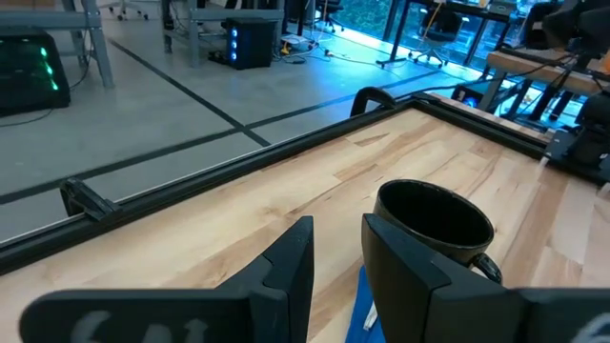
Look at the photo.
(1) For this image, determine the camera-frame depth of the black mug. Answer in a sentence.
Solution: Seen from the camera, the black mug lies at a depth of 13.7 inches.
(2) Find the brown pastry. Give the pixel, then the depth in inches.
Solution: There isn't a brown pastry in this view.
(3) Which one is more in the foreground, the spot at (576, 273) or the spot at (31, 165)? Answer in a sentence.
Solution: Looking at the spot at (576, 273) and the spot at (31, 165), what sits nearer the lens is the spot at (576, 273).
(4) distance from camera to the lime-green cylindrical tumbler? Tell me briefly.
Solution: I don't see a lime-green cylindrical tumbler.
